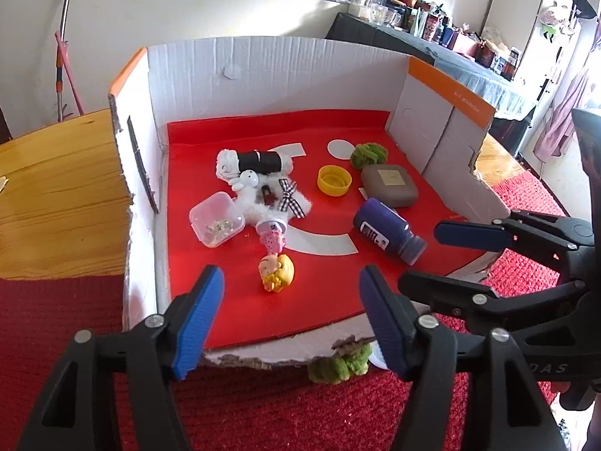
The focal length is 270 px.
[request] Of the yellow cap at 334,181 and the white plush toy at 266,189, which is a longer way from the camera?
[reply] the yellow cap
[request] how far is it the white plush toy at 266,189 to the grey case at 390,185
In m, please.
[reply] 0.108m
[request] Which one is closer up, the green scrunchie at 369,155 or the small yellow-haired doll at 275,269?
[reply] the small yellow-haired doll
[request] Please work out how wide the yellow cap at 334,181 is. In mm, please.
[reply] 32mm
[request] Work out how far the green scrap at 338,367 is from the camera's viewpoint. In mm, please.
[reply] 114mm
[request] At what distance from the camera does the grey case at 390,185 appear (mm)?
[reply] 223mm
